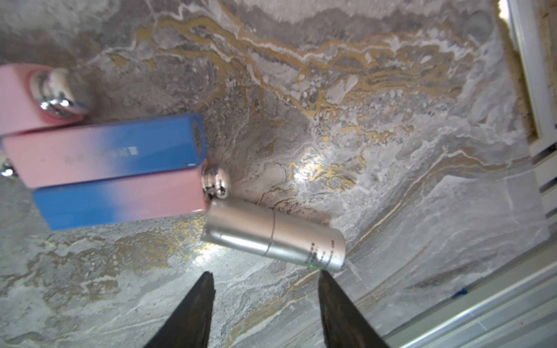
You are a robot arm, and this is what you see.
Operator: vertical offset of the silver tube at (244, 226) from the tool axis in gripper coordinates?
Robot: The gripper should go 2.4 cm up.
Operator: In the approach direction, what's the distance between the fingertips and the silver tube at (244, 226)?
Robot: Around 1.0 cm to go.
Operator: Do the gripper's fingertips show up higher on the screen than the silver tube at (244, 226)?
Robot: Nope.
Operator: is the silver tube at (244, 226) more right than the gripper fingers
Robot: nope
